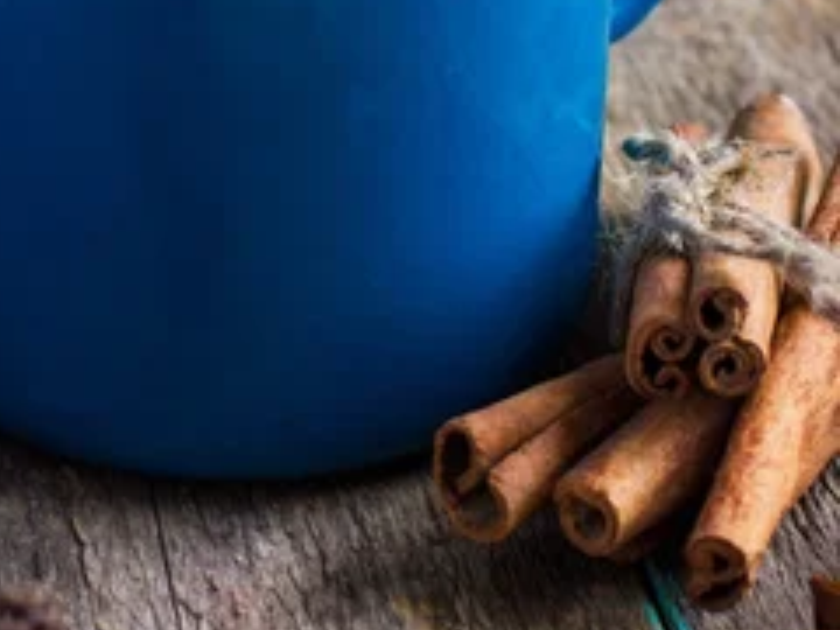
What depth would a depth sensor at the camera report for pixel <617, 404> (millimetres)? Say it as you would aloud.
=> Four hundred fifty-five millimetres.
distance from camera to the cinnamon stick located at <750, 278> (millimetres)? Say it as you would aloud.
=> Four hundred fifty-three millimetres.
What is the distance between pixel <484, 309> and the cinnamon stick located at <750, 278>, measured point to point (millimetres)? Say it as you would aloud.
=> Twenty-eight millimetres.
